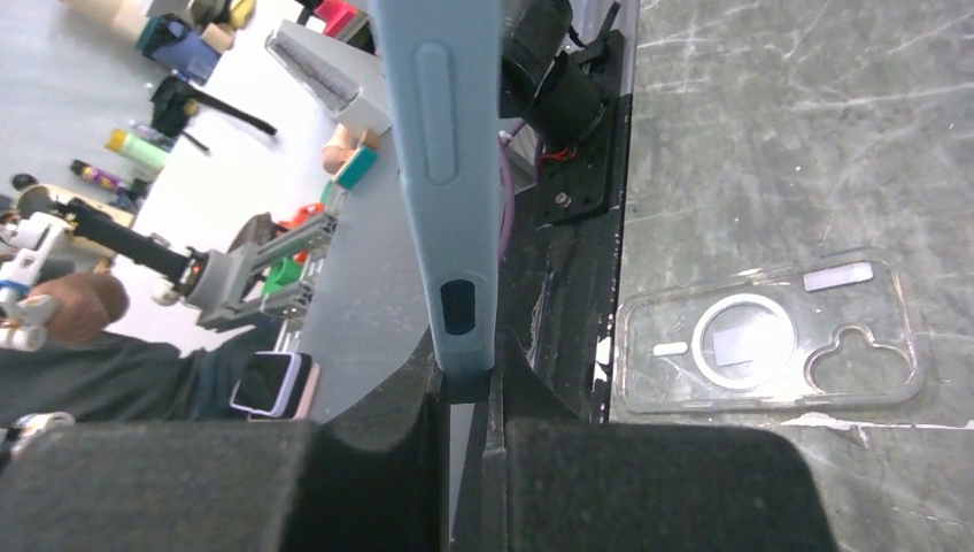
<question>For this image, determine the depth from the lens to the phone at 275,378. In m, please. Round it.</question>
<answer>0.61m</answer>
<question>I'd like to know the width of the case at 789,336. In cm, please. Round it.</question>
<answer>8cm</answer>
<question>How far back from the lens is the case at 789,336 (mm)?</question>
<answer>259mm</answer>
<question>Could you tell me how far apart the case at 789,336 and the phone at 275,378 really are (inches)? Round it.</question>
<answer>22in</answer>
